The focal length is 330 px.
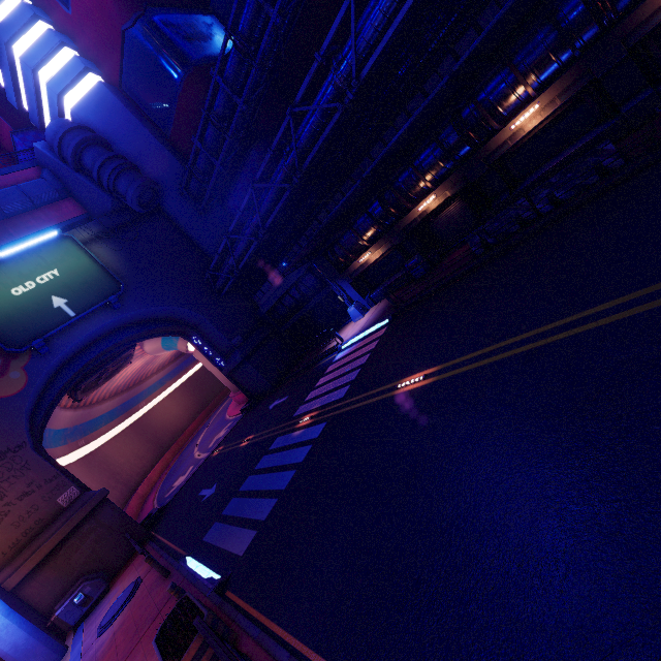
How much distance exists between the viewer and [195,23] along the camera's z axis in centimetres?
2611

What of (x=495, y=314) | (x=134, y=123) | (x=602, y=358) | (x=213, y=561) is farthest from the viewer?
(x=134, y=123)

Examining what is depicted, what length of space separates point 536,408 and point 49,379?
27363 mm

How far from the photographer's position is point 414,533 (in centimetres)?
554

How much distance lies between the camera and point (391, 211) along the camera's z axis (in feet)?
58.9

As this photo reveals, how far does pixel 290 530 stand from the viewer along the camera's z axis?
28.1ft

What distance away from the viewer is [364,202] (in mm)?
18078

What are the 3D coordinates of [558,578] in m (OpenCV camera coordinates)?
(2.50, 2.72, 3.62)

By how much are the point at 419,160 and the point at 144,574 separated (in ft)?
74.3

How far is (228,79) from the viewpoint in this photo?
2011 centimetres

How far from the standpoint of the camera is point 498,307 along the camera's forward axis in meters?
9.48

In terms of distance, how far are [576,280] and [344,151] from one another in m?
13.5

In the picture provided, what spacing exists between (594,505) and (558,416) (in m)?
1.55

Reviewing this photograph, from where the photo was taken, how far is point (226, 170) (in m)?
25.7

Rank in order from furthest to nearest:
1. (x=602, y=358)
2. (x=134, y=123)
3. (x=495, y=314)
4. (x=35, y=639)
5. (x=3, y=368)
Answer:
(x=134, y=123) → (x=3, y=368) → (x=35, y=639) → (x=495, y=314) → (x=602, y=358)

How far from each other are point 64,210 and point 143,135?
343 inches

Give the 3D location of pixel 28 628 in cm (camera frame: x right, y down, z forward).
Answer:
(-1258, 1241, 1377)

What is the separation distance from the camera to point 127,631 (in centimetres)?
1092

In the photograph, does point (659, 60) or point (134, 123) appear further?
point (134, 123)

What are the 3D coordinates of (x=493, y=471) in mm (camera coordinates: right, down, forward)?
(2621, 2271, 5324)

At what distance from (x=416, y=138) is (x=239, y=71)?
12.4 m

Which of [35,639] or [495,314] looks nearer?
[495,314]

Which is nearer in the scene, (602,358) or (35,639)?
(602,358)
